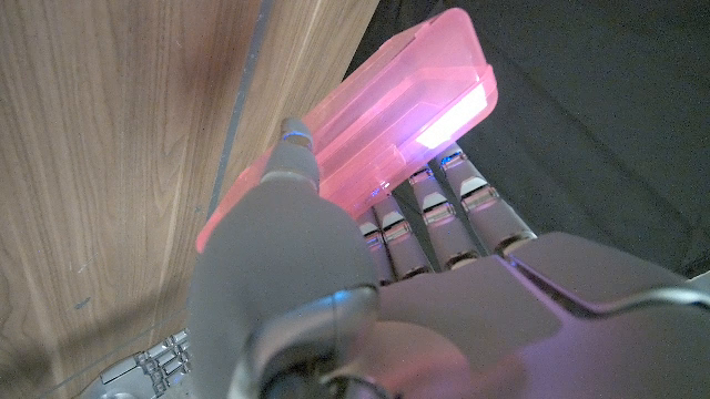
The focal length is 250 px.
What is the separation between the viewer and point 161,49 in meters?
0.276

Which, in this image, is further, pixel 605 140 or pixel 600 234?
pixel 600 234

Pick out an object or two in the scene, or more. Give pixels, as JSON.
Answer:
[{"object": "pencil case", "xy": [366, 123]}]

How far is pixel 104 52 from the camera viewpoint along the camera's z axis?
243mm

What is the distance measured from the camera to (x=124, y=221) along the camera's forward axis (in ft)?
1.266

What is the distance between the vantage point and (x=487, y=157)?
623mm

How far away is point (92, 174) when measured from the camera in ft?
1.008

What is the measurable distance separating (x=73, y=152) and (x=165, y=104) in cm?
10.6

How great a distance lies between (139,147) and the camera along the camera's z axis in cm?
32.8

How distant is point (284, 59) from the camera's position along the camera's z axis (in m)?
0.419

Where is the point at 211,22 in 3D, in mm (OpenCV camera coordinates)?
(-175, -210, 297)

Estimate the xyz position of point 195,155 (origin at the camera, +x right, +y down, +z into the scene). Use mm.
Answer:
(-266, -85, 407)

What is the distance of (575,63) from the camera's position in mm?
494

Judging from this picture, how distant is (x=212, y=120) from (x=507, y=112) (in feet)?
2.006

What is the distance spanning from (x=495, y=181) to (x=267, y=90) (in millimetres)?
567

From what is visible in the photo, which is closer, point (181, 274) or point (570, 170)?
point (570, 170)

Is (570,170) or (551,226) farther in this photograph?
(551,226)

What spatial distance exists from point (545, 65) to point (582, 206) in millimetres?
306
